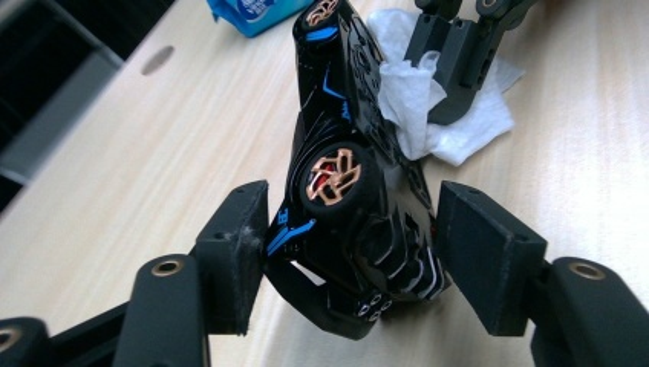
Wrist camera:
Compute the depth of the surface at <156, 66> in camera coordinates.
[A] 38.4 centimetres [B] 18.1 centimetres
A
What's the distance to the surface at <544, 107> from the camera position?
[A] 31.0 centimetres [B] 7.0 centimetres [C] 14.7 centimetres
C
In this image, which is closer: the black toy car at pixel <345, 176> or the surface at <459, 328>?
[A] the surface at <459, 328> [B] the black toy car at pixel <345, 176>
B
